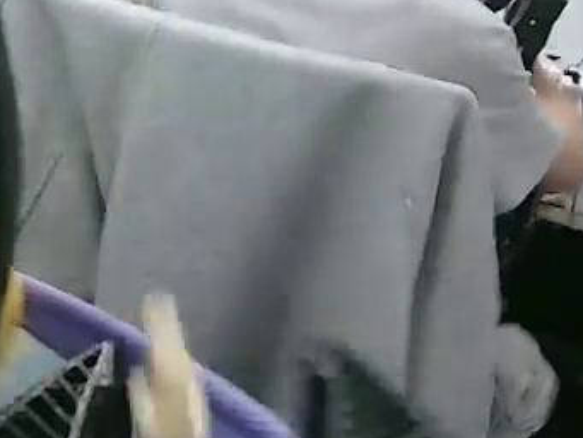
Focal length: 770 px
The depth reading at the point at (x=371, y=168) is 54cm.
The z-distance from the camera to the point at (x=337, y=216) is 55cm.
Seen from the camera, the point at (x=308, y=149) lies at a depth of 54cm.
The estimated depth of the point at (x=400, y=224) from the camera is 55cm.
